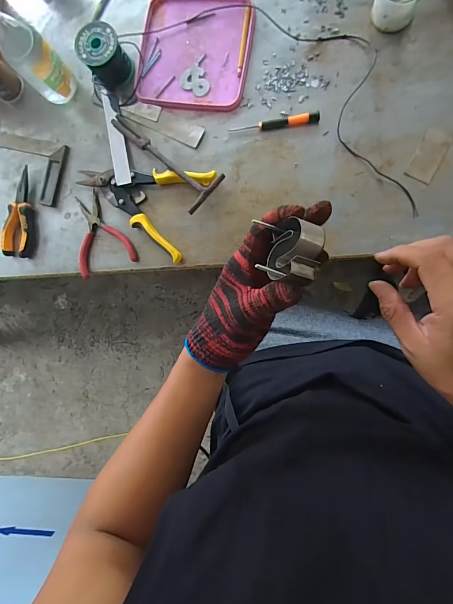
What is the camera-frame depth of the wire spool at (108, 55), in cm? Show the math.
Edge pixels: (85, 24), (122, 88)
Real span across the view ≈ 12.2 cm
Span in the image = √((122 - 85)² + (88 - 24)²) = 74 px
Focal length ≈ 340 px
Distance = focal length × real span / span in the image = 340 × 12.2 / 74 = 56.1 cm
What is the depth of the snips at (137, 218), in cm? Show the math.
Edge pixels: (77, 182), (212, 182)
Real span across the view ≈ 22.7 cm
Span in the image = 212 - 77 = 135 px
Distance = focal length × real span / span in the image = 340 × 22.7 / 135 = 57.2 cm
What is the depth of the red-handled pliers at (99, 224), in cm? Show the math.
Edge pixels: (95, 188), (85, 278)
Real span across the view ≈ 15.6 cm
Span in the image = √((95 - 85)² + (278 - 188)²) = 91 px
Distance = focal length × real span / span in the image = 340 × 15.6 / 91 = 58.3 cm
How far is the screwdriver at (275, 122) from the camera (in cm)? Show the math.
Edge pixels: (228, 131), (319, 117)
Real span across the view ≈ 14.9 cm
Span in the image = √((319 - 228)² + (131 - 117)²) = 92 px
Distance = focal length × real span / span in the image = 340 × 14.9 / 92 = 55.1 cm
